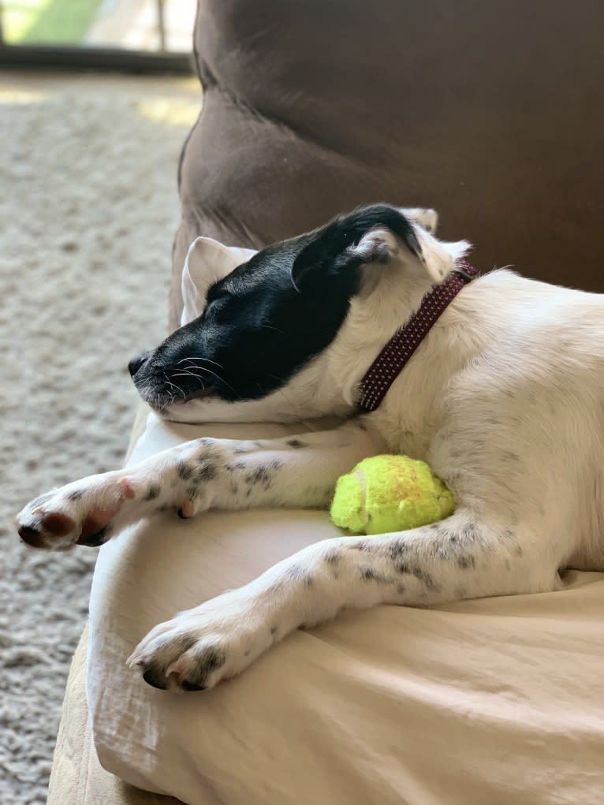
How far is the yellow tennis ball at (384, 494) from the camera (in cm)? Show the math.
Edges: (329, 514), (453, 496)
Physical span ≈ 6.5 cm
Span in the image = √((453 - 329)² + (514 - 496)²) = 125 px
Focal length ≈ 830 px
Distance = focal length · physical span / span in the image = 830 · 6.5 / 125 = 43.2 cm
